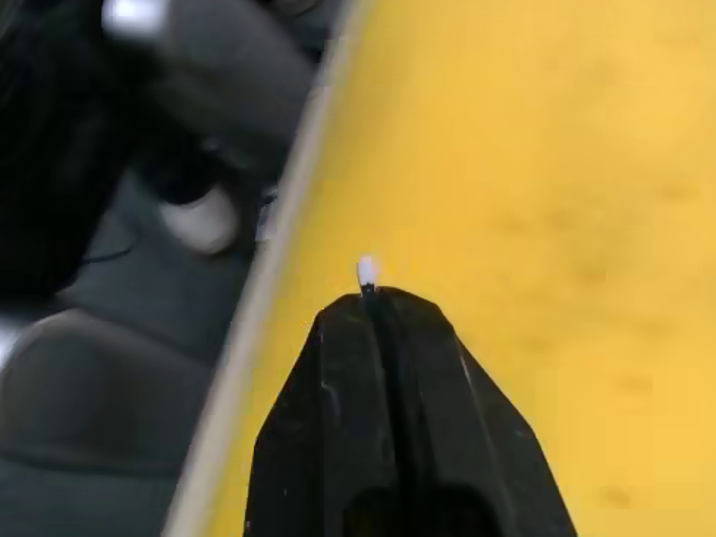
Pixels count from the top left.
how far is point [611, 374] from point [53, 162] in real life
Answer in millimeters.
~296 millimeters

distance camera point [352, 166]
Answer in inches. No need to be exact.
~7 inches

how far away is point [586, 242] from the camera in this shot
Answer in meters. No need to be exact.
~0.18 meters

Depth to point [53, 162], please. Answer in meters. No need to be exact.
~0.31 meters

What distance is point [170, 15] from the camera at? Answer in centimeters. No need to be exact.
~33 centimeters

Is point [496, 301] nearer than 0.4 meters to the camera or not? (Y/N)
Y

